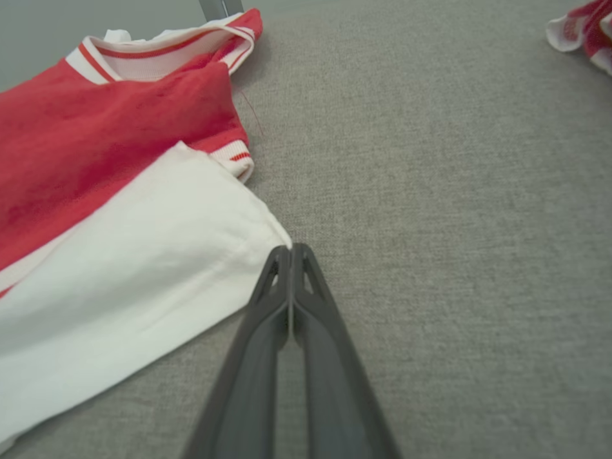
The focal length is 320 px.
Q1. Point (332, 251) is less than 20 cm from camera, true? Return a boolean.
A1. True

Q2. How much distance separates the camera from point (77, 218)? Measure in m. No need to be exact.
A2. Somewhere near 0.13 m.

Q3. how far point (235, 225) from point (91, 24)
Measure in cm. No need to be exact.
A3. My estimate is 69 cm.

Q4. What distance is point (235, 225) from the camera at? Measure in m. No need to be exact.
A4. It's 0.11 m away.

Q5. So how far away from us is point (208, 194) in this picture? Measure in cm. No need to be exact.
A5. Depth: 12 cm.

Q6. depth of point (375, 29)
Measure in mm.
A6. 215 mm from the camera.

